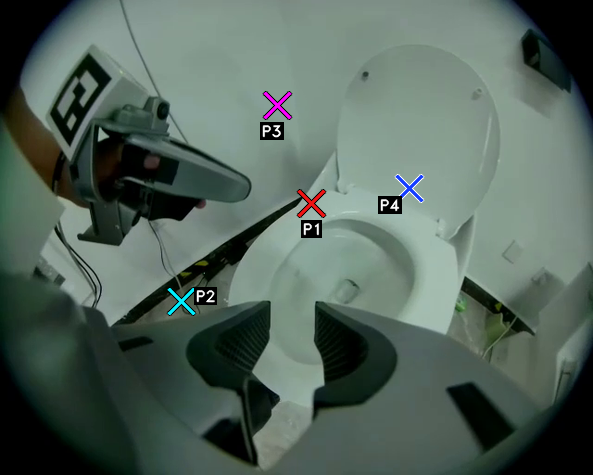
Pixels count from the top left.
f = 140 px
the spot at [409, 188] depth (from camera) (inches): 10
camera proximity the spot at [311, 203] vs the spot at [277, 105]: spot at [311, 203]
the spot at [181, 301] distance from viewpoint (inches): 25
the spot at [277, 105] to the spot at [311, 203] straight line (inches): 28
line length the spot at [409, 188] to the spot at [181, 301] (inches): 43
